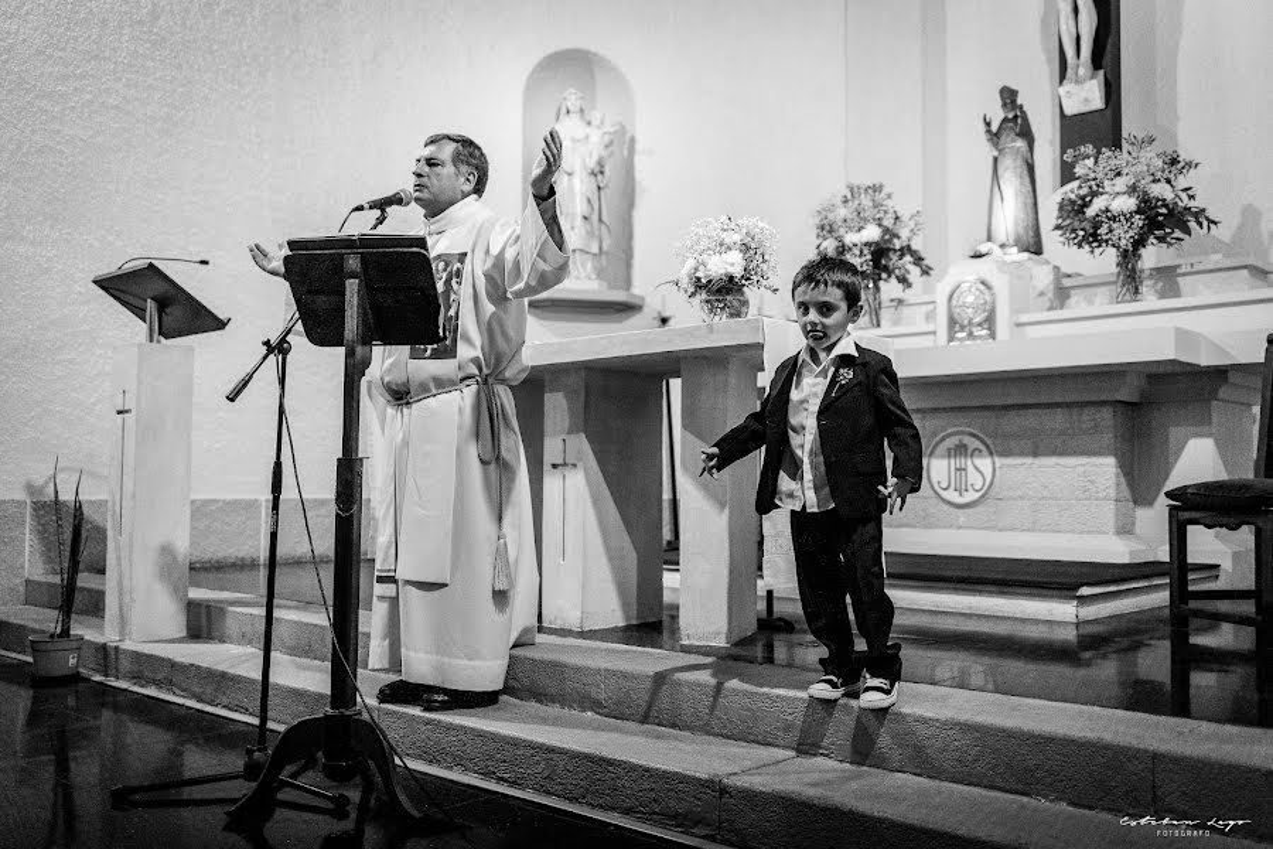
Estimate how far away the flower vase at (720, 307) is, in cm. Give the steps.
Edges: (698, 309), (750, 302)
Physical span across the line of sight ~ 19.2 cm
Span in pixels = sqrt((750 - 698)**2 + (309 - 302)**2) = 52 px
Focal length ~ 1180 px
Depth = focal length * physical span / span in pixels = 1180 * 19.2 / 52 = 435.7 cm
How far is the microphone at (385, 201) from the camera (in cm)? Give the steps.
Edges: (351, 210), (412, 200)
Physical span across the line of sight ~ 16.6 cm
Span in pixels = sqrt((412 - 351)**2 + (210 - 200)**2) = 62 px
Depth = focal length * physical span / span in pixels = 1180 * 16.6 / 62 = 315.9 cm
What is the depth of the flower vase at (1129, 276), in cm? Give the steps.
Edges: (1128, 249), (1128, 302)
Physical span across the line of sight ~ 32.0 cm
Span in pixels = 302 - 249 = 53 px
Depth = focal length * physical span / span in pixels = 1180 * 32.0 / 53 = 712.5 cm
